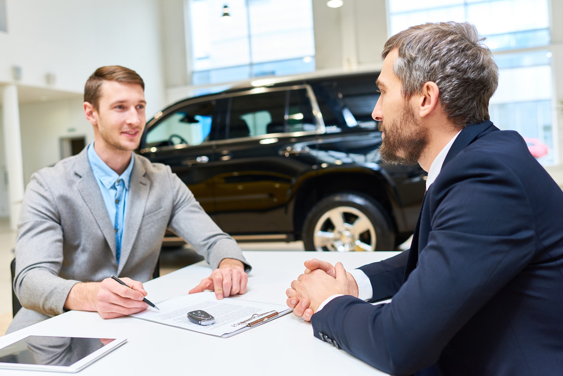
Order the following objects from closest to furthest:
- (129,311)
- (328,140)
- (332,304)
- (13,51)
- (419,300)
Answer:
(419,300) < (332,304) < (129,311) < (328,140) < (13,51)

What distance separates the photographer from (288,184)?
153 inches

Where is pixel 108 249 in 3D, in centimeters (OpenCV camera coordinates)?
(-64, 23, 168)

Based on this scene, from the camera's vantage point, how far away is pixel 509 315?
2.70ft

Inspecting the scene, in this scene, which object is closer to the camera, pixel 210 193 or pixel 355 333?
pixel 355 333

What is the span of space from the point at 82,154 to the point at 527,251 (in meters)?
1.58

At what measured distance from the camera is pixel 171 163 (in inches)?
168

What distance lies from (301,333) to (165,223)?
3.38 feet

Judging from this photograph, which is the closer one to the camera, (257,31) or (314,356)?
(314,356)

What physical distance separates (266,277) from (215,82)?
12.1 m

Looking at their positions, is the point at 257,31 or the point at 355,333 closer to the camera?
the point at 355,333

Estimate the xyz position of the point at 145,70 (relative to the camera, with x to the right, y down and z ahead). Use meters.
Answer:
(-3.74, -3.22, 12.55)

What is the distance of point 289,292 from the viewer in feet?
3.67

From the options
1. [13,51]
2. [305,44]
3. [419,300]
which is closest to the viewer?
[419,300]

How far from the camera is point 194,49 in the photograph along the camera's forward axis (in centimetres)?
1342

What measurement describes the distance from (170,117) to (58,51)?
7.29 meters

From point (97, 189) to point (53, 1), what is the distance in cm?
1032

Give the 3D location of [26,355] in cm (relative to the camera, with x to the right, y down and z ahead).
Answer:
(-49, 32, 88)

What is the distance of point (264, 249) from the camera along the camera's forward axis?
18.1ft

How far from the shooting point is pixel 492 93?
1.05 m

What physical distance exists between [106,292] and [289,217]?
2.90 m

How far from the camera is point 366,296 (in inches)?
46.2

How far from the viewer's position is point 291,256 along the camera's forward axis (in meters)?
1.77
